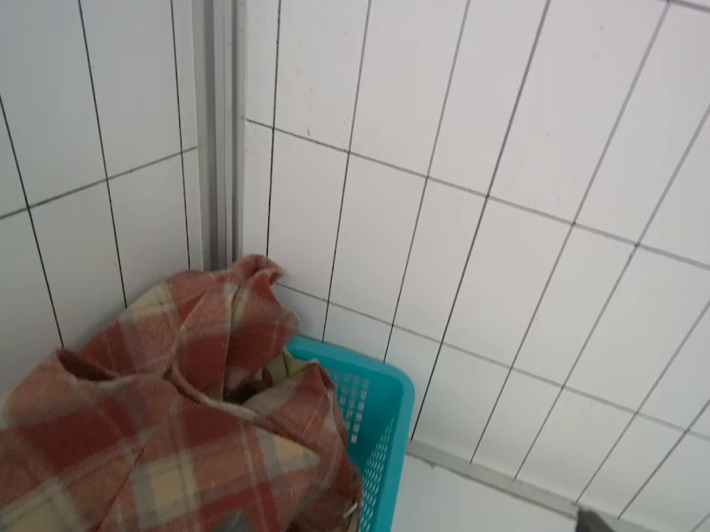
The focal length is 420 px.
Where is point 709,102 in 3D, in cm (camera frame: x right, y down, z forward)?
(25.8, -11.1, 28.9)

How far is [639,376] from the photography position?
1.266 ft

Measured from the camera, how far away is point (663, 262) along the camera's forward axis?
340mm

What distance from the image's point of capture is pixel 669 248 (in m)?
0.334

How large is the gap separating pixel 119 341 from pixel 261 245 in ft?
0.533

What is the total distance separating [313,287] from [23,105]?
27.1 centimetres

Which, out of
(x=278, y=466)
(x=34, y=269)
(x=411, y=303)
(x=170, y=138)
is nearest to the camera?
(x=34, y=269)

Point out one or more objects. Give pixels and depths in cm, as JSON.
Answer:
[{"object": "teal perforated basket", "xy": [383, 382], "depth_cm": 42.7}]

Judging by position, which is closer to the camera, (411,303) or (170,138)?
(170,138)

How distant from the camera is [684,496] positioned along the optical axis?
42.2 centimetres

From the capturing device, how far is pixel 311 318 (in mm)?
488

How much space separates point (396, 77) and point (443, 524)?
15.79 inches

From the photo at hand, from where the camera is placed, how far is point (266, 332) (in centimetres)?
42.6

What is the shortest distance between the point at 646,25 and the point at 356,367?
36.3cm

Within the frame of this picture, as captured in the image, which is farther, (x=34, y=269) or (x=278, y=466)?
(x=278, y=466)

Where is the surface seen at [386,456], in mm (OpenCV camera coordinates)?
(29, 154, 354)

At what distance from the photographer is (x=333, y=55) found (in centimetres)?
36.8

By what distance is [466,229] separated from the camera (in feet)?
1.271
